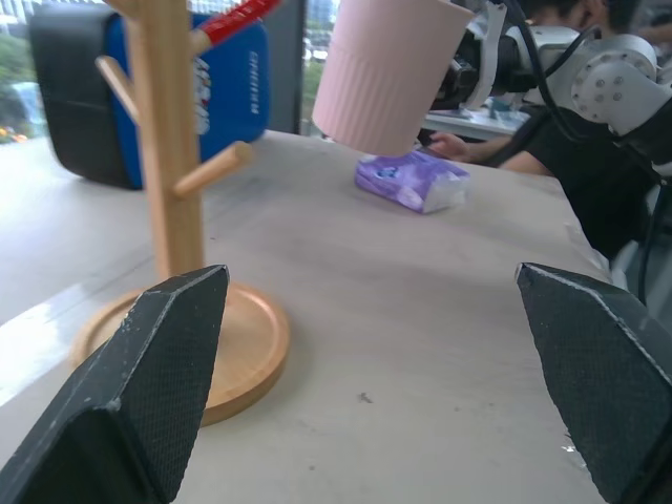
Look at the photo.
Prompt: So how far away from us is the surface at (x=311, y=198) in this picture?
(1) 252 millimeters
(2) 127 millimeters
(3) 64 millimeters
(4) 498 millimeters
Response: (4)

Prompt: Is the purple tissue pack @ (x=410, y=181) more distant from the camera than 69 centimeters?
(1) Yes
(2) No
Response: (2)

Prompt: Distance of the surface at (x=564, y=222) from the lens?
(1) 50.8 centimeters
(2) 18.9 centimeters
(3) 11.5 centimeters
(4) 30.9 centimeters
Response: (1)

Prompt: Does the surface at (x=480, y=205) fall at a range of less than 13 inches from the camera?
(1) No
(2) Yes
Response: (1)

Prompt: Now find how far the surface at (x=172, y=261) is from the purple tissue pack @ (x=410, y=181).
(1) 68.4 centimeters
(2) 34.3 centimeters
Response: (2)

